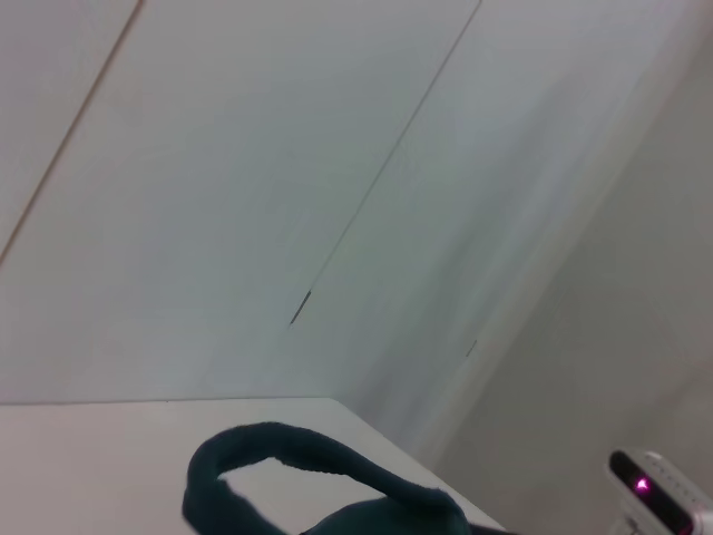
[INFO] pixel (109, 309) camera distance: 0.52 metres
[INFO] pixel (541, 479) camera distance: 1.64 metres
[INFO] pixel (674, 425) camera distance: 1.56 metres
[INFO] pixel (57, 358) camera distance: 0.51 metres
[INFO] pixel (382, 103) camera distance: 0.66 metres
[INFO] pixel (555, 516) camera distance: 1.62 metres
